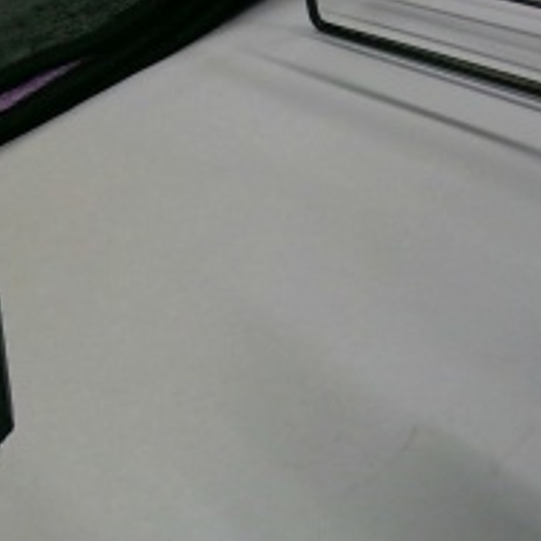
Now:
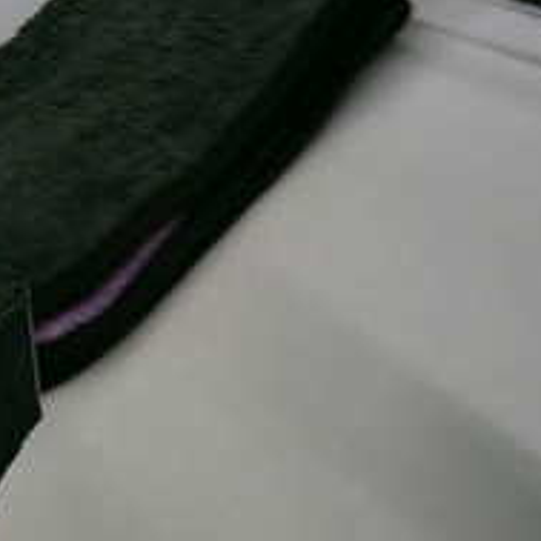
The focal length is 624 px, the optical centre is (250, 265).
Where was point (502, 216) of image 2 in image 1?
[283, 200]
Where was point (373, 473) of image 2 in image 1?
[150, 402]
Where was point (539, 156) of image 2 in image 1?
[320, 153]
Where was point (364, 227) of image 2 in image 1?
[175, 213]
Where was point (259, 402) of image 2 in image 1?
[68, 353]
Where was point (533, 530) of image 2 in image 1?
[266, 435]
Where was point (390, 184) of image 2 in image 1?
[201, 179]
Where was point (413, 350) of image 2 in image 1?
[197, 306]
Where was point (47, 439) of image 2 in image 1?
out of view
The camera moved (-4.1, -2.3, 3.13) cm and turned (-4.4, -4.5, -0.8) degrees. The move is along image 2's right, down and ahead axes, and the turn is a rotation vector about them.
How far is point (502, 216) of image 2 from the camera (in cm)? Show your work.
In image 1: (283, 200)
Lens distortion: small
Corrected for the turn = (283, 200) rotated by (4.4, 4.5, 0.8) degrees = (334, 151)
Parallax in x = 334 - 502 = -168 px
Pixels from centre = 334 - 250 = 84 px
Depth = (focal length × move right - pixels from centre × move ahead) / parallax = (624 × (-4.1) - 84 × 3.13) / (-168) = (-2558.4 - 262.92) / (-168) = -2821.32 / (-168) = 16.8 cm
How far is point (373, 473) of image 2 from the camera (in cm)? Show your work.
In image 1: (150, 402)
Lens distortion: small
Corrected for the turn = (150, 402) rotated by (4.4, 4.5, 0.8) degrees = (199, 350)
Parallax in x = 199 - 373 = -174 px
Pixels from centre = 199 - 250 = -51 px
Depth = (focal length × move right - pixels from centre × move ahead) / parallax = (624 × (-4.1) - (-51) × 3.13) / (-174) = (-2558.4 - (-159.63)) / (-174) = -2398.77 / (-174) = 13.8 cm
